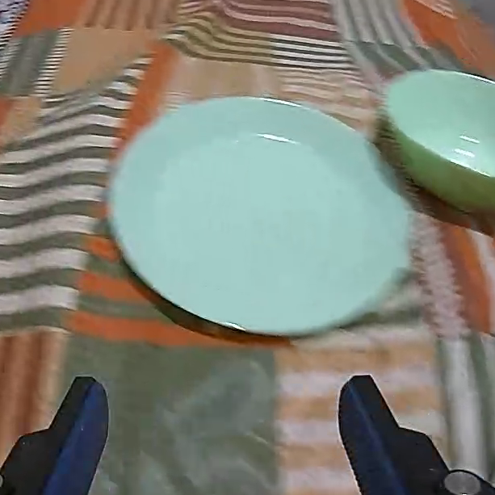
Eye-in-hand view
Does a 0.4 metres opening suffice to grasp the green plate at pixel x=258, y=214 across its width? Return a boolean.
true
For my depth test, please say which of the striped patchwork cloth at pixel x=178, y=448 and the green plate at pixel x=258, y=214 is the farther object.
the green plate
